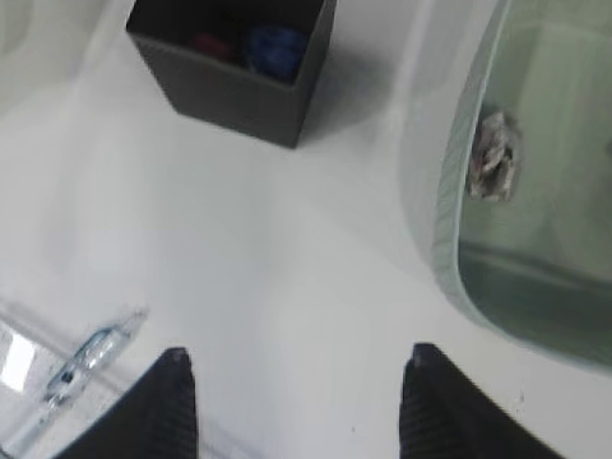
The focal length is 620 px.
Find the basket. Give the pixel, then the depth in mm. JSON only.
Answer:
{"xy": [441, 241], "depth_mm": 282}

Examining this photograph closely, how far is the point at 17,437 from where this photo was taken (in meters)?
0.322

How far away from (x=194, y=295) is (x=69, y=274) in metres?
0.068

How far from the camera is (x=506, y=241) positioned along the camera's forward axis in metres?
0.346

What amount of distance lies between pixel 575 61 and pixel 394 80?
0.103 meters

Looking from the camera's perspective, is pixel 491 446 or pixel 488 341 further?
pixel 488 341

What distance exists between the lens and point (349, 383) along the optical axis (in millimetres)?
338

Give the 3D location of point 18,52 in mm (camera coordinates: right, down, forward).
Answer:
(-162, -99, 354)

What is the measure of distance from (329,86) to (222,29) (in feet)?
0.221

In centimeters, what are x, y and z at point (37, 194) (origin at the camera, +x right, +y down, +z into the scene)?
(-14.8, -1.9, 34.5)

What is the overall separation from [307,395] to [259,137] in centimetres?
14.4

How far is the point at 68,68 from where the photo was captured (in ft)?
1.162

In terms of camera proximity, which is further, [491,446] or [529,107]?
[529,107]

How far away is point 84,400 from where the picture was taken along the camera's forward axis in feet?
1.092

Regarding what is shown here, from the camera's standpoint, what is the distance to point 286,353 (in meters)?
0.339

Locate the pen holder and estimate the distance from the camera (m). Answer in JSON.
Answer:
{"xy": [225, 77], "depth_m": 0.262}

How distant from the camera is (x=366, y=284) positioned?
34.4 centimetres

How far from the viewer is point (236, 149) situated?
13.83 inches
